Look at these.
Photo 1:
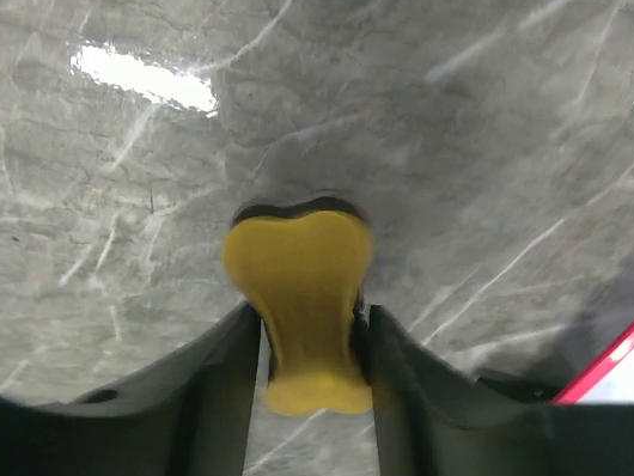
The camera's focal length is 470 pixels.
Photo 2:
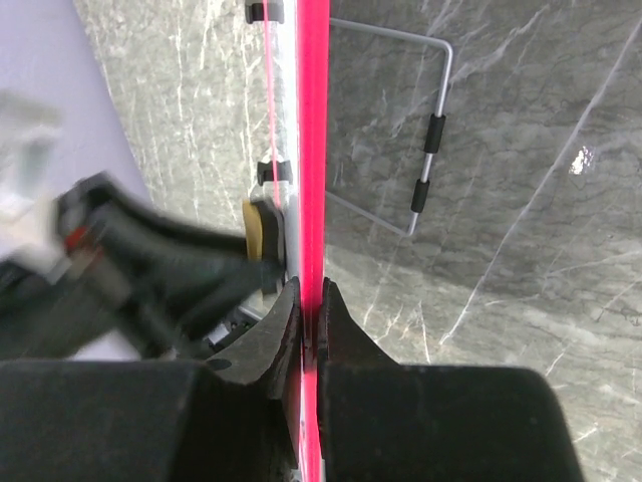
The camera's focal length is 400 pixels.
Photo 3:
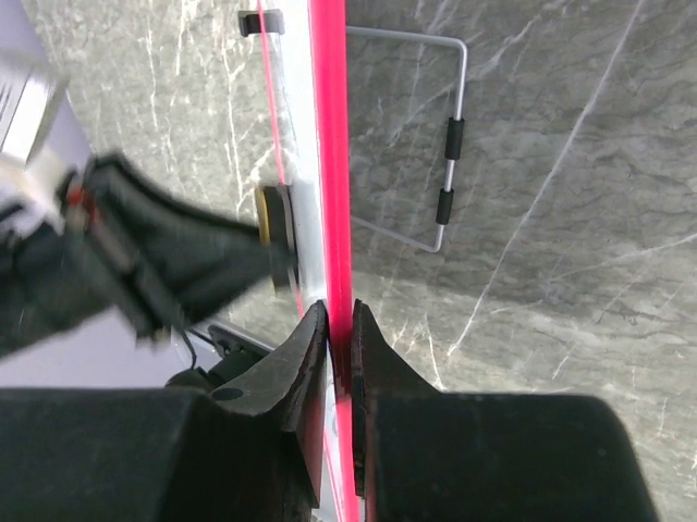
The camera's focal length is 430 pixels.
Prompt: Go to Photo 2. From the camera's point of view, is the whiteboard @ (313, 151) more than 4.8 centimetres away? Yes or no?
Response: Yes

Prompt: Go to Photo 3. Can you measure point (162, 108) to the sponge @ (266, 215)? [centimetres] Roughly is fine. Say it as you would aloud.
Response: Thirty-one centimetres

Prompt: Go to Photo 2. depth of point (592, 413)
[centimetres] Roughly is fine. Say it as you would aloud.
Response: Thirty centimetres

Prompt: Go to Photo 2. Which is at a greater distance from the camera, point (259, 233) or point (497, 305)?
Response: Point (497, 305)

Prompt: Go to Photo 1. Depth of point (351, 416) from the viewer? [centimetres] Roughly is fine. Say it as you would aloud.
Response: Twenty-three centimetres

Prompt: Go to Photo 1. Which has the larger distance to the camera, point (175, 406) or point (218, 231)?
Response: Point (218, 231)

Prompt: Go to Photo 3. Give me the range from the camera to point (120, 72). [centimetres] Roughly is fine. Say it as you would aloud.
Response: Fifty centimetres

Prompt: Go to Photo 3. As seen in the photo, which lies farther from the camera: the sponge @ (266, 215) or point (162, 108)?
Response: Point (162, 108)

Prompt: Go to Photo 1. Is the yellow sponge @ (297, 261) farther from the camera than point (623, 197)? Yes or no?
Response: No

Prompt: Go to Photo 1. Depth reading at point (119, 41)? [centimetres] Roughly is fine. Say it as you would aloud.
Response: Thirteen centimetres

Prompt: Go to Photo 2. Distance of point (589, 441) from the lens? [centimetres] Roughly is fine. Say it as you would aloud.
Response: Thirty-one centimetres

